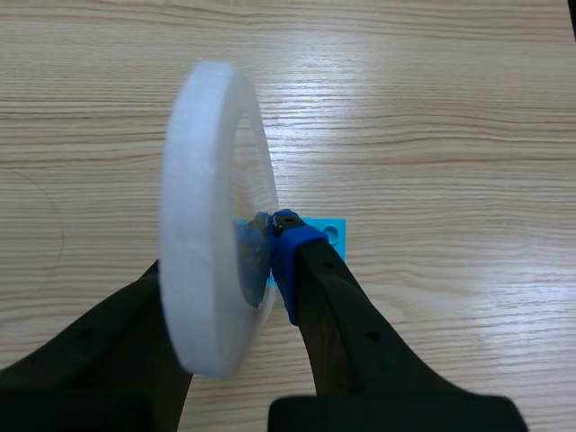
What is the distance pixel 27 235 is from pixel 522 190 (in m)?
0.299

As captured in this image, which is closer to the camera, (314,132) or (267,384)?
(267,384)

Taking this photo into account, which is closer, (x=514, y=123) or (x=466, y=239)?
(x=466, y=239)

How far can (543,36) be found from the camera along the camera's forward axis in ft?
0.857

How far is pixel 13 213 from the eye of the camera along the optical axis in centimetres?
18.5

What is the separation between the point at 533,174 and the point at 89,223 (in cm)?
27.9

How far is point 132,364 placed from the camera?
6.9 centimetres

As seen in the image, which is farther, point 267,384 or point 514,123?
point 514,123

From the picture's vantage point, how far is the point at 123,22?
216mm

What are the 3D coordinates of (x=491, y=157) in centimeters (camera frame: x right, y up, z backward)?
(13.3, 3.8, -23.4)

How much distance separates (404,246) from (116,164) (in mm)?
175

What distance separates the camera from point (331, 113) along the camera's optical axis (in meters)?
0.224

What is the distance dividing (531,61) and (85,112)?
0.305m

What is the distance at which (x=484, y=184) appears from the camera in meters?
0.229

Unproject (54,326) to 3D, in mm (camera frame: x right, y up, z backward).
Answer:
(-122, -57, -177)

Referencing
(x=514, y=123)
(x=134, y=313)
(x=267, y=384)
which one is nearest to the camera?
(x=134, y=313)

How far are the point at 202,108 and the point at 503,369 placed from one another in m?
0.228

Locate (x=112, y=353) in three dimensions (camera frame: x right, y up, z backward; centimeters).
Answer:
(-3.3, -2.5, -6.3)

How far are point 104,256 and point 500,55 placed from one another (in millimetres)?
295

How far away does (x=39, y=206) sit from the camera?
188 mm

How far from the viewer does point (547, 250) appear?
0.740ft

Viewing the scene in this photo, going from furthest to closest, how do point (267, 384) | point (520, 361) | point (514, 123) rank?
point (514, 123), point (520, 361), point (267, 384)

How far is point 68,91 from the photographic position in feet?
0.665
